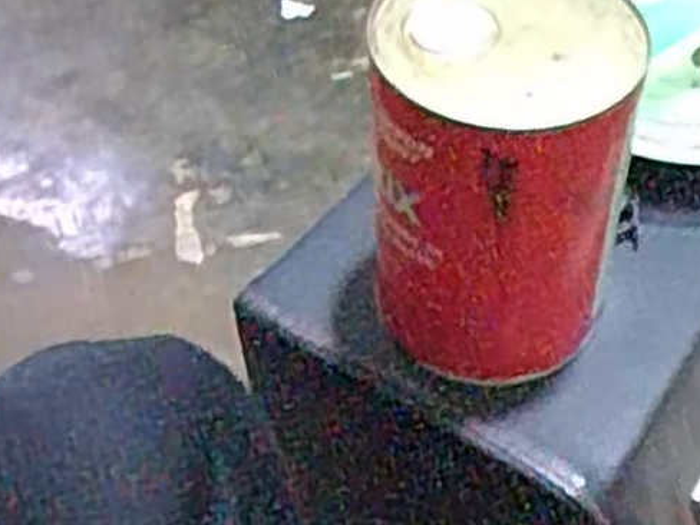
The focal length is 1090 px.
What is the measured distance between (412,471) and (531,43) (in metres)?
0.178

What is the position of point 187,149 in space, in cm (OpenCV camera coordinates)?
(-15.8, -11.4, 110.5)

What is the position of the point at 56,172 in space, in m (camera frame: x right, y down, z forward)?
(-0.279, -0.090, 1.098)

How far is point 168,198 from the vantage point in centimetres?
107.7

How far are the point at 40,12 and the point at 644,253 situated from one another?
101.0 centimetres

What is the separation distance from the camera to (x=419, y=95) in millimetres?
361

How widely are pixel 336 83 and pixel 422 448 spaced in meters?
0.736

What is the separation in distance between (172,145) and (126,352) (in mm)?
696

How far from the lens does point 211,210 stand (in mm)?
1071

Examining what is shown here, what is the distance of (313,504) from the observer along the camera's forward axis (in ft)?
1.447

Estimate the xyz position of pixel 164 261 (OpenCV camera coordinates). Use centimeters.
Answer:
(-16.6, -0.3, 103.6)

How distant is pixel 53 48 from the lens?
1.231m

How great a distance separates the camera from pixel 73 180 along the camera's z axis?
108.0 centimetres

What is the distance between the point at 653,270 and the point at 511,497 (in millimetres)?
126

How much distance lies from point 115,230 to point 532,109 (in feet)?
2.516

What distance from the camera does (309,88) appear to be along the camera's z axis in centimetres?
113.4

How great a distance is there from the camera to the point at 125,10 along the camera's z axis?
52.53 inches

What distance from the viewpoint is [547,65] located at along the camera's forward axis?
1.188ft
